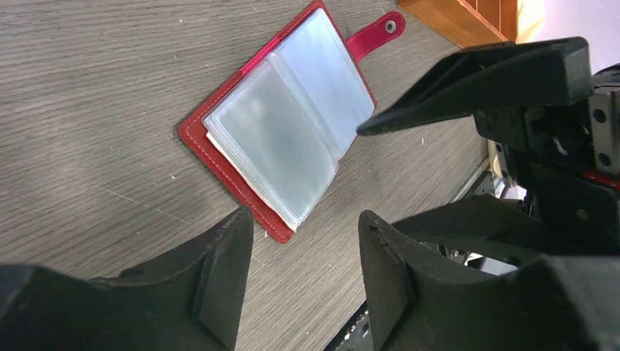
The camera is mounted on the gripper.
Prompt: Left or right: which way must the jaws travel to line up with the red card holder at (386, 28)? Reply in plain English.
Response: I'm going with right.

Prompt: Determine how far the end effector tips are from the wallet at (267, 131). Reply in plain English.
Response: 7.5 cm.

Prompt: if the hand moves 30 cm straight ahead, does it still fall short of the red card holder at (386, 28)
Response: No.

